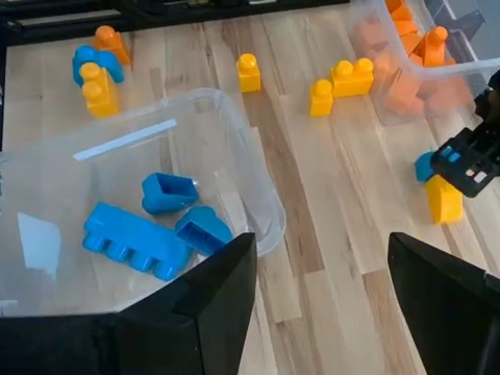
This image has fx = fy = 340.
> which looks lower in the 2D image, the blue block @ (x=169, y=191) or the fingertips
the fingertips
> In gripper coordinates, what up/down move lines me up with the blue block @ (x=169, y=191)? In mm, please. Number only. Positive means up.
-101
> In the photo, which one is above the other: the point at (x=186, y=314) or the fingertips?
the fingertips
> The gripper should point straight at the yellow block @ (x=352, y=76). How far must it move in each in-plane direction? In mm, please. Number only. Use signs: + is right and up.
(+76, +34)
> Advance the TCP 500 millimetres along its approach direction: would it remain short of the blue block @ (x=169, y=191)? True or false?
false
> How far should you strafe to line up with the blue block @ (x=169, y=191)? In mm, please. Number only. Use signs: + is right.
-173
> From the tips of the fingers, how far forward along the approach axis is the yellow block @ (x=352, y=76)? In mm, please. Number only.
441
